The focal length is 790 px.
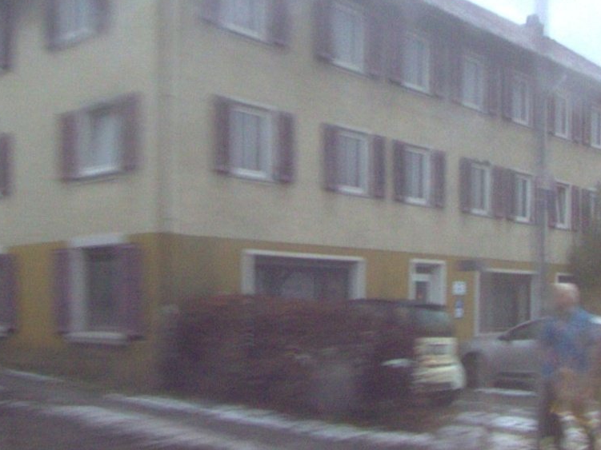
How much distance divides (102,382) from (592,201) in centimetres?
1638

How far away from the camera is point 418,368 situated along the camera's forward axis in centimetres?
930

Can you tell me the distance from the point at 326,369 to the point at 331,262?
5845 millimetres

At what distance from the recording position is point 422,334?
9.60m

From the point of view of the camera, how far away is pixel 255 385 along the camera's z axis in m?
10.6

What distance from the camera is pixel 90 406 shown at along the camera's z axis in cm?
1033

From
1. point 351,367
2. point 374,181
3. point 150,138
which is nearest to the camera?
point 351,367

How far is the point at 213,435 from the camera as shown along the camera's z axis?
8.74 metres

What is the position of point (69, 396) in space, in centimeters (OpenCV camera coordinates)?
(-338, 239, 1119)

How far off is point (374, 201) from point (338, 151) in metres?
1.42

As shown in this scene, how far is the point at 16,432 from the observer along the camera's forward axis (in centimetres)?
867

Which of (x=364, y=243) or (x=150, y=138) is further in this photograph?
(x=364, y=243)

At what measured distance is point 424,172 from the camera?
18.0 metres

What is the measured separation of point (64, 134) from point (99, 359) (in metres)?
3.95

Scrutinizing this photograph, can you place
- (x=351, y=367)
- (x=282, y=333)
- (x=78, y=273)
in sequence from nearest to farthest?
(x=351, y=367) → (x=282, y=333) → (x=78, y=273)

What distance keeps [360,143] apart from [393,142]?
820 mm

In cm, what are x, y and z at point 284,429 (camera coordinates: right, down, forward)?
(-20, 231, 916)

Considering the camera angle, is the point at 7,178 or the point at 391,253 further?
the point at 391,253

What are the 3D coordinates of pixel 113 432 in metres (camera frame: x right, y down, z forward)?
(-2.11, 2.24, 8.64)

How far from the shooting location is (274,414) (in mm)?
9876

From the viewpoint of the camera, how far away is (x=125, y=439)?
28.0ft

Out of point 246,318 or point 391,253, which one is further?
point 391,253

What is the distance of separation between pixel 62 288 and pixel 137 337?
2.31m
